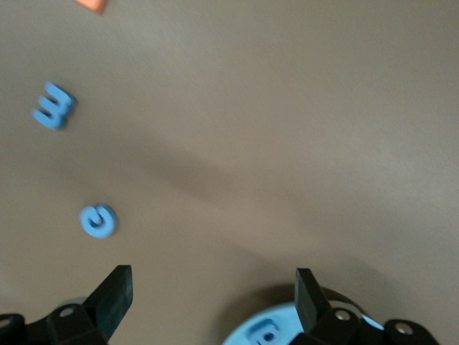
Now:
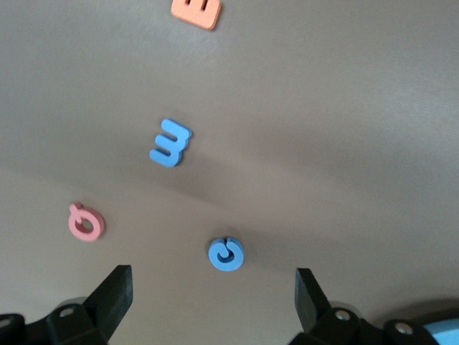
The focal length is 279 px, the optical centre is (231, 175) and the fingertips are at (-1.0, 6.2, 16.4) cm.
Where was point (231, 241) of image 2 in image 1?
[102, 207]
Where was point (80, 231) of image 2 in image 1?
out of view
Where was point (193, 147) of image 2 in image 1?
[77, 115]
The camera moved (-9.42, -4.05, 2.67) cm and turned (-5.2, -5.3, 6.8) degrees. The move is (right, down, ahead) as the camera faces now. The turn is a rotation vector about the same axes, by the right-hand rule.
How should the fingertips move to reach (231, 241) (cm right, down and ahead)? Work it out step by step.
Same point in image 1: (102, 207)
Lens distortion: small
With the camera's turn undone = (102, 207) rotated by (5.2, 5.3, -6.8) degrees = (136, 194)
Shift in x = 136 - 231 = -95 px
Pixels from centre = 136 - 231 = -95 px
Depth = (focal length * move right - pixels from centre * move ahead) / shift = (279 * (-9.42) - (-95) * 2.67) / (-95) = (-2628.18 - (-253.65)) / (-95) = -2374.53 / (-95) = 25.0 cm
Right of the camera = (x - centre x) * depth / focal length = (231 - 231) * 25.0 / 279 = 0.0 cm
Down from the camera = (y - centre y) * depth / focal length = (241 - 175) * 25.0 / 279 = 5.9 cm
Offset = (right, down, depth) - fingertips = (0.0, 5.9, 25.0) - (-1.0, 6.2, 16.4) = (1.0, -0.3, 8.6) cm
Would the fingertips close on that exact spot? no
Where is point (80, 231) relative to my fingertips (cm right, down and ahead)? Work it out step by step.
Same point in image 1: out of view, so can't triangulate
Depth by eye ~ 26.6 cm
Right of the camera ~ -14.6 cm
Down from the camera ~ 5.4 cm
Offset = (right, down, depth) - fingertips = (-14.6, 5.4, 26.6) - (-1.0, 6.2, 16.4) = (-13.6, -0.8, 10.2) cm
Would the fingertips close on that exact spot? no
